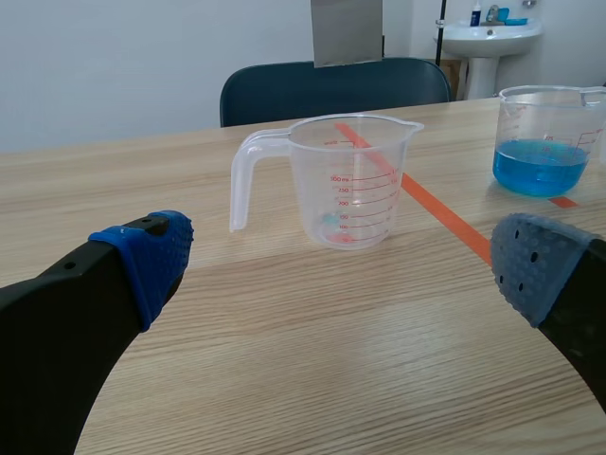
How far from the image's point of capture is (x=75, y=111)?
2.898 ft

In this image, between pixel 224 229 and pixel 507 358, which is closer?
pixel 507 358

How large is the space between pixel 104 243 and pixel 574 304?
0.105 meters

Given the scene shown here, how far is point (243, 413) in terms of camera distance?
0.575 feet

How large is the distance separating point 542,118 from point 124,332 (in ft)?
1.140

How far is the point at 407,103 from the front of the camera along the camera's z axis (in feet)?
2.303

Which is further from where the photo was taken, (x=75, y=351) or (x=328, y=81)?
(x=328, y=81)

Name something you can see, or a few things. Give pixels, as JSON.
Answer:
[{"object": "blue-filled beaker", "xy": [547, 140]}]

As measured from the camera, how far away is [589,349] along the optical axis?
8.0cm

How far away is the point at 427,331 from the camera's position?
21.4 cm

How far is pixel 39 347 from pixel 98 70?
101.9cm

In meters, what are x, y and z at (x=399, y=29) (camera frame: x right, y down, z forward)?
(0.578, -1.273, 2.299)

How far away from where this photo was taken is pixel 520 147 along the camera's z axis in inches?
13.04

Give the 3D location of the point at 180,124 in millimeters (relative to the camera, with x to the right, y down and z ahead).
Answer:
(-346, -301, 1020)

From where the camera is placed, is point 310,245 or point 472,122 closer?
point 310,245

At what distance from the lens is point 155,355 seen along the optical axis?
20.8 cm

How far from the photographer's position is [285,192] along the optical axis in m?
0.385

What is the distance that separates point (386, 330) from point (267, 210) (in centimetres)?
17.8
